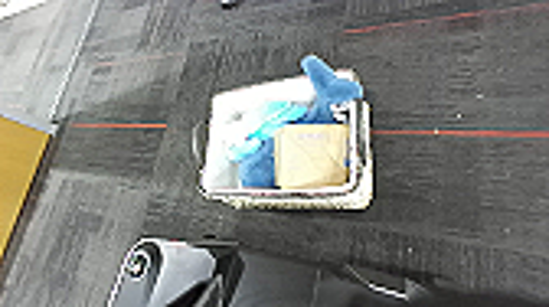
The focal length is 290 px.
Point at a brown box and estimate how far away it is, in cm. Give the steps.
Pixel: (312, 145)
Opposite edges: (312, 125), (312, 187)
Apparent span = 187 - 125 = 62 px
Physical span ≈ 13.5 cm
Distance = focal length · physical span / apparent span = 290 · 13.5 / 62 = 63.1 cm
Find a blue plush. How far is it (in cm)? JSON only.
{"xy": [334, 89], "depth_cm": 61.6}
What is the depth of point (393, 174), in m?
0.70
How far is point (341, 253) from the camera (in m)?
0.69
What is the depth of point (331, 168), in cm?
62.9
